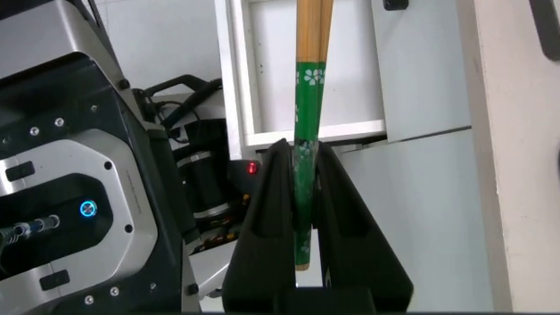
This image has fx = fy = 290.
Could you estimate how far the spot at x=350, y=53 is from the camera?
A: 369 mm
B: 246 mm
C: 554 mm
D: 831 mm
C
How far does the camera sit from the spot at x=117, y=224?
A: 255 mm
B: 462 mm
A
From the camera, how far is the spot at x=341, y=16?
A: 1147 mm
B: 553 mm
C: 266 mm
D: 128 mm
B
